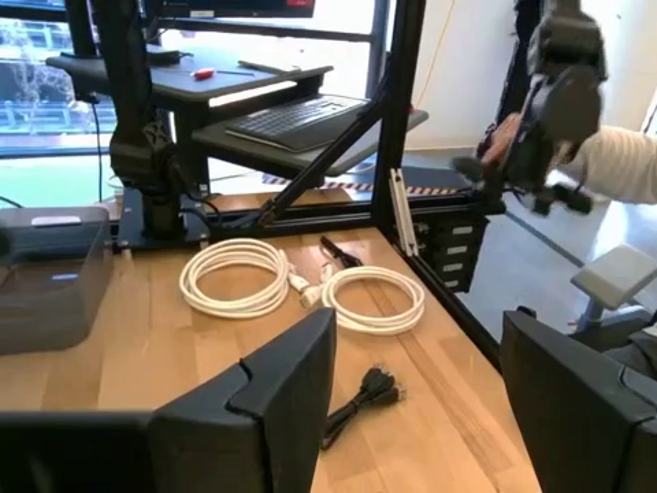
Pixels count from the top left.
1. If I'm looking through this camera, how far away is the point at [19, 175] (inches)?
106.2 inches
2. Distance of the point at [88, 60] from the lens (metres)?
1.114 metres
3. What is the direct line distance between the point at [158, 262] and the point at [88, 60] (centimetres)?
71.6 centimetres
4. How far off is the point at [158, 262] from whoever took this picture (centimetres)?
67.4 centimetres
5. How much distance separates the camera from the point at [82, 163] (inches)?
115.8 inches
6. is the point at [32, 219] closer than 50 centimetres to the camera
No
